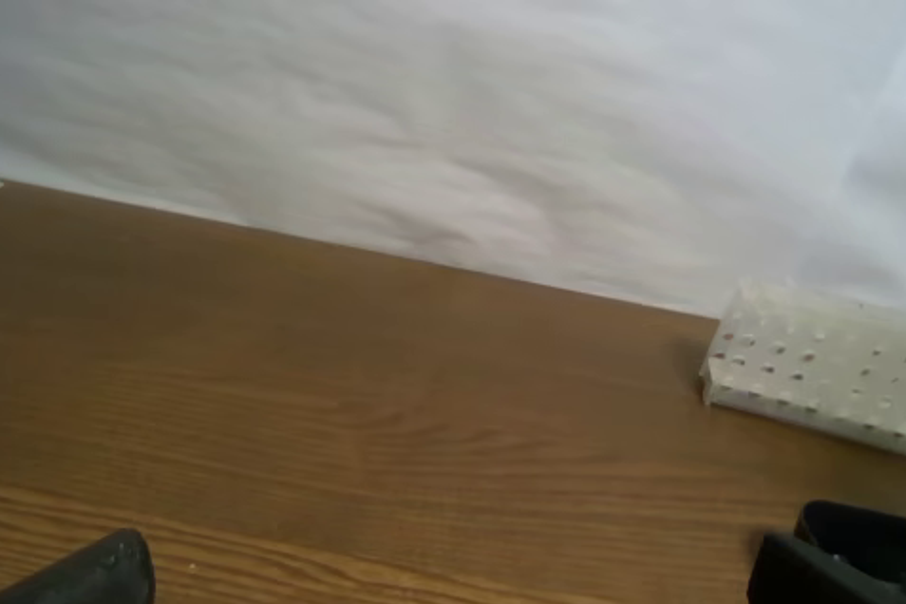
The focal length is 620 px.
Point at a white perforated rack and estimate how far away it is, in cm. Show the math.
Location: (863, 371)
Edge pixels: (834, 433), (869, 305)
Size in the image = sqrt((869 - 834)^2 + (433 - 305)^2) = 133 px
Physical size: about 10.1 cm
Distance = focal length * physical size / size in the image = 620 * 10.1 / 133 = 47.1 cm
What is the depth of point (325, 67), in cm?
55.5
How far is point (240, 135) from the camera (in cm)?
59.6
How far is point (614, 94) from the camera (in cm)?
54.6
